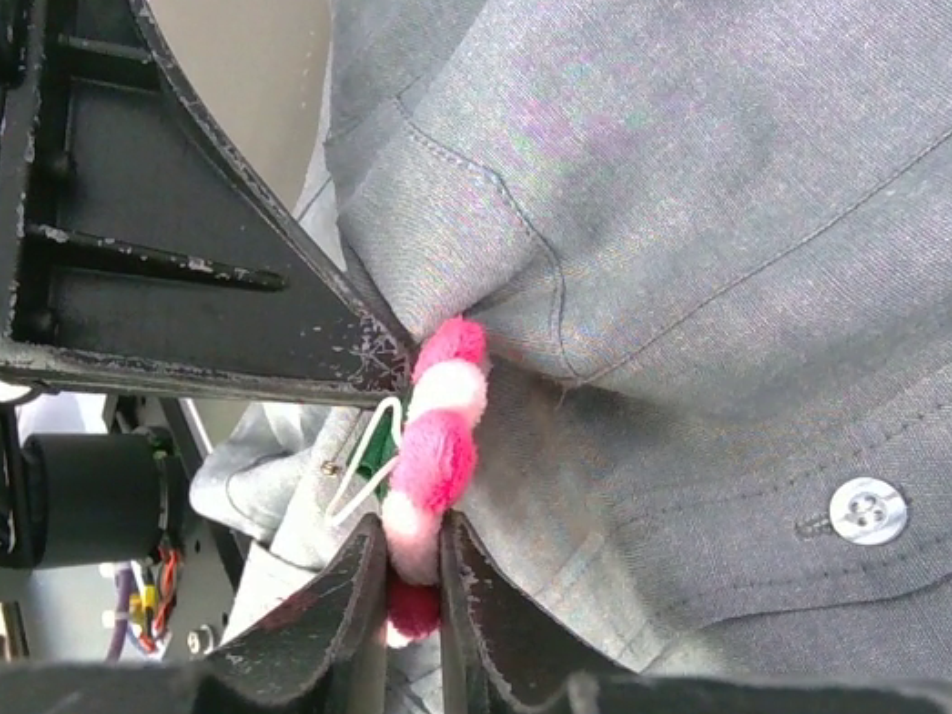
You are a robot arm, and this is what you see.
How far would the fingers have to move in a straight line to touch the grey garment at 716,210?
approx. 8.8 cm
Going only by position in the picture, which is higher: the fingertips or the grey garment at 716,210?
the grey garment at 716,210
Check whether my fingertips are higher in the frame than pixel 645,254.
no
